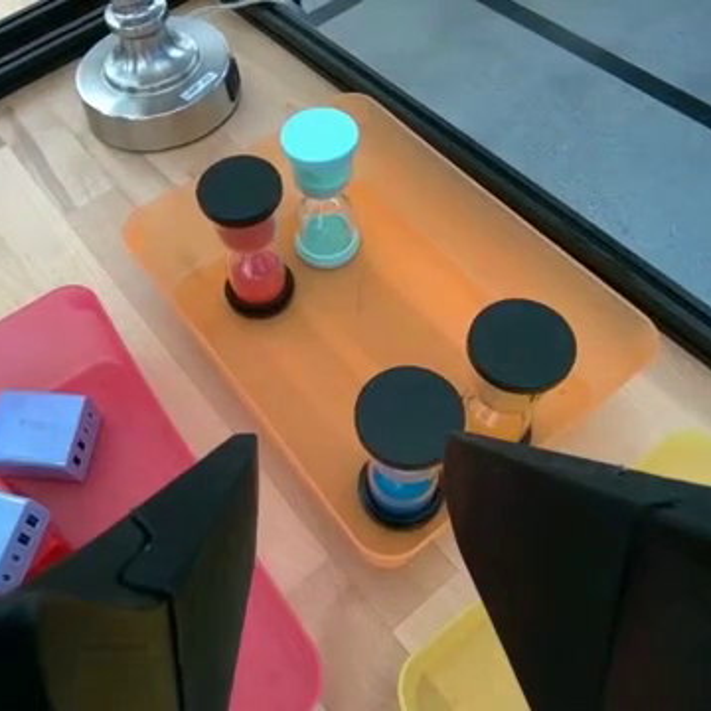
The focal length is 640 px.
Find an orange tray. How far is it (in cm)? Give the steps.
Position in the image: (579, 297)
Edge pixels: (246, 407), (500, 204)
Span in pixels = sqrt((500 - 246)**2 + (407 - 204)**2) = 325 px
Actual span ~ 21.4 cm
Depth = focal length * actual span / span in pixels = 640 * 21.4 / 325 = 42.1 cm
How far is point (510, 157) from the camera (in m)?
1.582
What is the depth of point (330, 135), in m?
0.362
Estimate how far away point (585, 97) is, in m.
1.673
